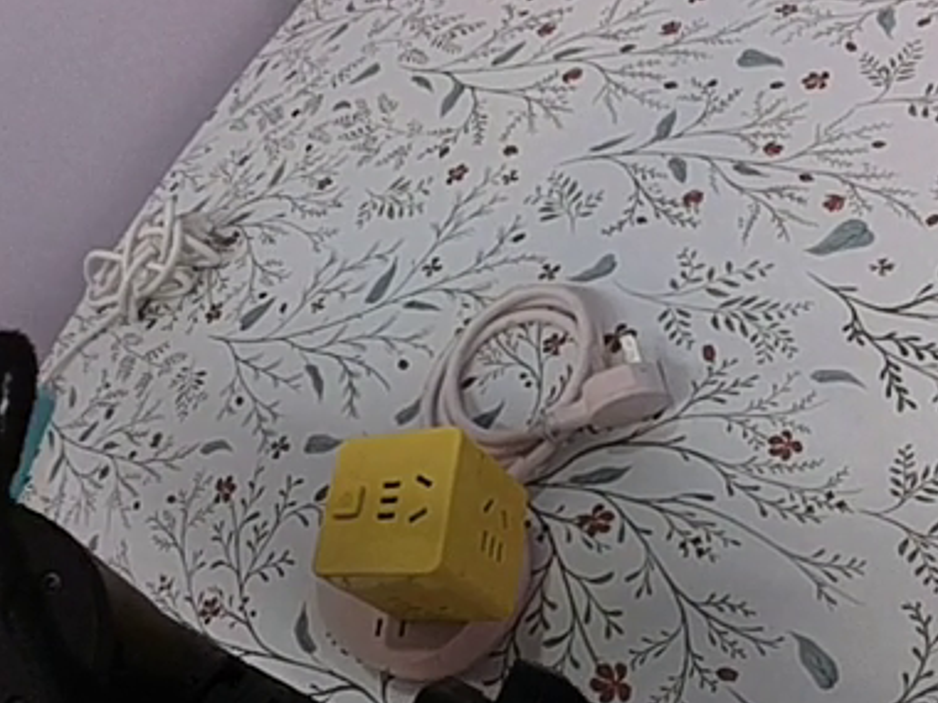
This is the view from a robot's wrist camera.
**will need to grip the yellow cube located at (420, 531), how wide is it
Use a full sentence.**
The yellow cube located at (420, 531) is approximately 8.2 cm in width.

